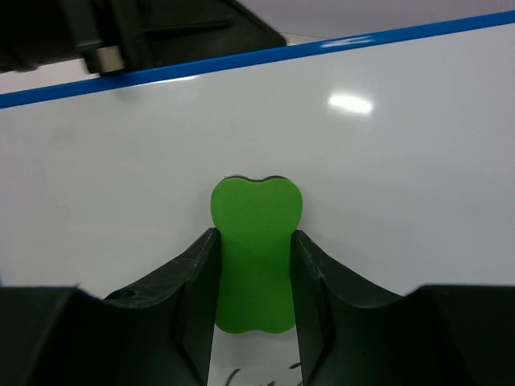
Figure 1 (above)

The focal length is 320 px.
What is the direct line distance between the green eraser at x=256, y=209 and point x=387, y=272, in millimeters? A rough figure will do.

The green eraser at x=256, y=209 and point x=387, y=272 sit about 82 mm from each other.

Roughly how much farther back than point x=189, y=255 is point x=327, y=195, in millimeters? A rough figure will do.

The depth of point x=327, y=195 minus the depth of point x=189, y=255 comes out to 51 mm.

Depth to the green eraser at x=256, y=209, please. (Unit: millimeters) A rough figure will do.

The distance from the camera to the green eraser at x=256, y=209 comes out to 136 mm.

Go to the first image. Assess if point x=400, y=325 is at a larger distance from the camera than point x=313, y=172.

No.

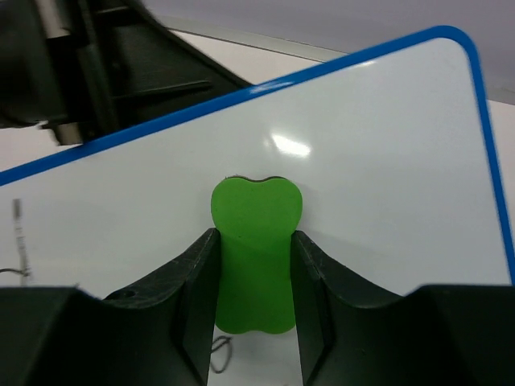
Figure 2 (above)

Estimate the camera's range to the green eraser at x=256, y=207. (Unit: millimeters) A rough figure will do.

The green eraser at x=256, y=207 sits 137 mm from the camera.

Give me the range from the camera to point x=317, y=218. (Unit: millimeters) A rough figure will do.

In camera coordinates, point x=317, y=218 has a depth of 147 mm.

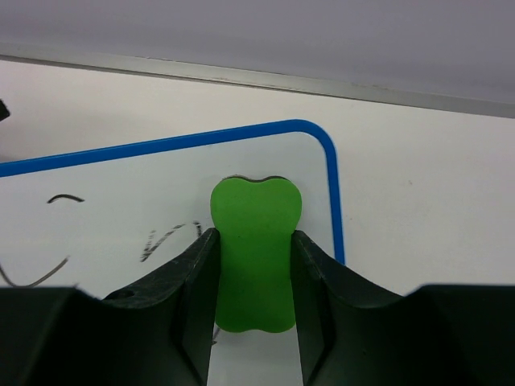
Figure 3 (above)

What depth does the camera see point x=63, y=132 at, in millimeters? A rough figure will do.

Along the camera's viewing axis, point x=63, y=132 is 305 mm out.

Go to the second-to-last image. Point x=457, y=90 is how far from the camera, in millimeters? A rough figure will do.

From where the picture was taken, point x=457, y=90 is about 145 mm away.

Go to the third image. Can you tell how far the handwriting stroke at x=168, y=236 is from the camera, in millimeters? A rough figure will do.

The z-distance from the camera to the handwriting stroke at x=168, y=236 is 145 mm.

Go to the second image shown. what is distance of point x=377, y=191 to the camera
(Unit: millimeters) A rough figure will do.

The z-distance from the camera to point x=377, y=191 is 146 mm.

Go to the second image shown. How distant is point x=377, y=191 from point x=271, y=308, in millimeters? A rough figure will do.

The direct distance between point x=271, y=308 and point x=377, y=191 works out to 71 mm.

